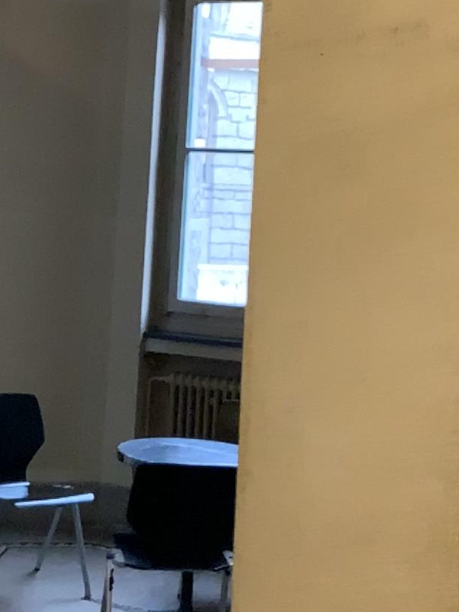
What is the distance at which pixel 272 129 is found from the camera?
8.75ft

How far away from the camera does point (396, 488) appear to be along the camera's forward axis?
2539 mm

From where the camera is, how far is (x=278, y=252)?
2.67m

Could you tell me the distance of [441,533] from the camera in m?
2.48

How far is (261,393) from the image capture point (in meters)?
2.70

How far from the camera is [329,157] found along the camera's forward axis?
2611 mm

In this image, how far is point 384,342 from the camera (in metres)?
2.55
